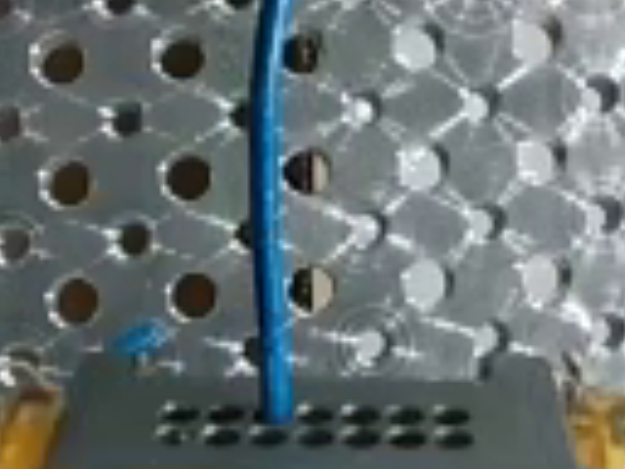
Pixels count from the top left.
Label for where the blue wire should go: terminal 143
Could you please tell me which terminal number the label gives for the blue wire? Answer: Terminal 143
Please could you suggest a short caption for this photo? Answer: Blue wire meeting a grey multi-hole block
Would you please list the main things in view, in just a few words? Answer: Blue cable, grey multi-hole block, perforated metal plate, small blue scrap, yellow-orange pieces
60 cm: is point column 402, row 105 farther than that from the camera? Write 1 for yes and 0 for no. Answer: 0
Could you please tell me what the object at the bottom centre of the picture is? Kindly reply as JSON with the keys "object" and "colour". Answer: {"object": "block with two rows of holes, like a connector", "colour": "dark grey"}
